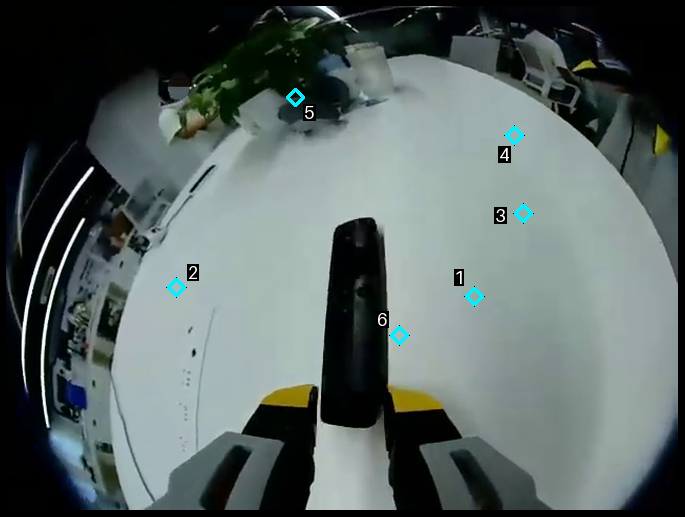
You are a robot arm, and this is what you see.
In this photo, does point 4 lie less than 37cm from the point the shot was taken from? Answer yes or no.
yes
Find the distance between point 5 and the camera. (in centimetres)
34.6cm
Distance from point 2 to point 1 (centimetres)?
41.2cm
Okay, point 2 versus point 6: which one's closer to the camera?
point 6
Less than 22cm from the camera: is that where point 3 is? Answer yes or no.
yes
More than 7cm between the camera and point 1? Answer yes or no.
yes
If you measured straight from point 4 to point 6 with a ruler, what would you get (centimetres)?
30.2cm
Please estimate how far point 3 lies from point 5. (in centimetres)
46.3cm
